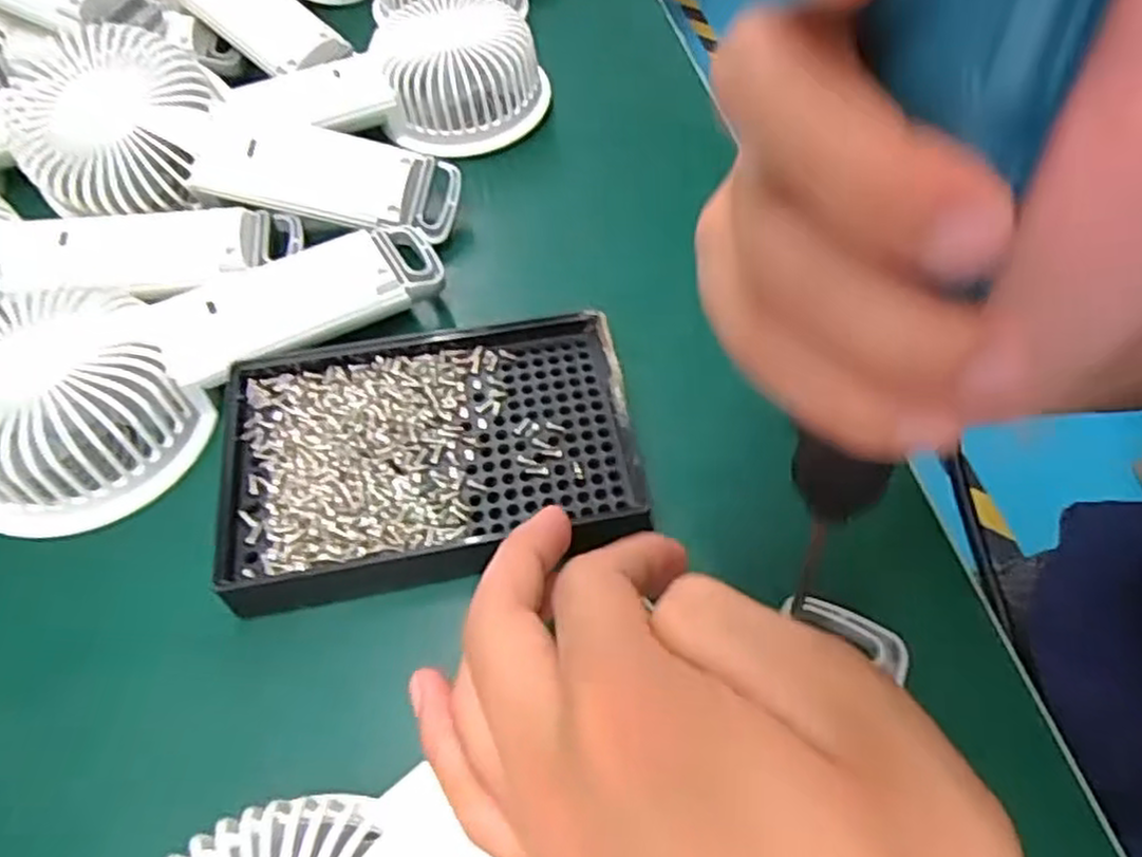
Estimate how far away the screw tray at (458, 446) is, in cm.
27.5
